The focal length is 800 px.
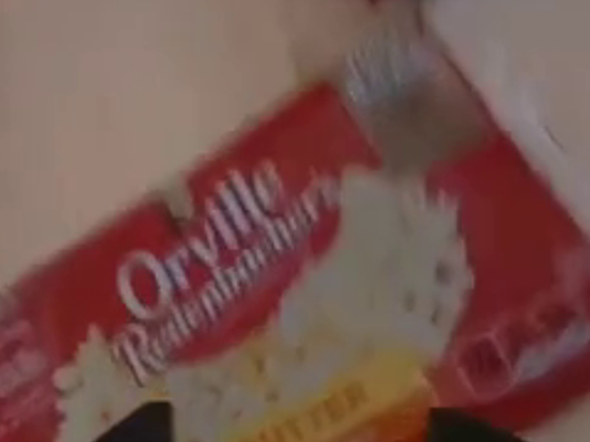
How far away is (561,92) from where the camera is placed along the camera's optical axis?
20.8cm

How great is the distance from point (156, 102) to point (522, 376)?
0.130m

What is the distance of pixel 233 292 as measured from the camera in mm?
204

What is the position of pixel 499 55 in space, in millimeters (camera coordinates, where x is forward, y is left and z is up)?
(216, -52, 42)

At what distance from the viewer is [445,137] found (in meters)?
0.211

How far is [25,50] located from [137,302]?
0.340ft

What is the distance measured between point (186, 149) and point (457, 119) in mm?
76

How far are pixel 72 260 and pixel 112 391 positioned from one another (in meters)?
0.040

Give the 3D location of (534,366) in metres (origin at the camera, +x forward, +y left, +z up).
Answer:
(0.186, -0.055, -0.034)

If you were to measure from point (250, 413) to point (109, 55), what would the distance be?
123mm

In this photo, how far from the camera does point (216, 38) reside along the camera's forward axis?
0.794ft

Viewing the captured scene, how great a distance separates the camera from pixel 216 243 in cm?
21.0

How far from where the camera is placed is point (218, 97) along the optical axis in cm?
23.6

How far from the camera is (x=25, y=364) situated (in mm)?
214

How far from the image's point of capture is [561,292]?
0.622 feet

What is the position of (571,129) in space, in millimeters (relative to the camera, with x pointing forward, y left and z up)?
(205, -68, 22)

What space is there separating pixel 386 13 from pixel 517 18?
35mm

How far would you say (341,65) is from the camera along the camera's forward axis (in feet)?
0.747
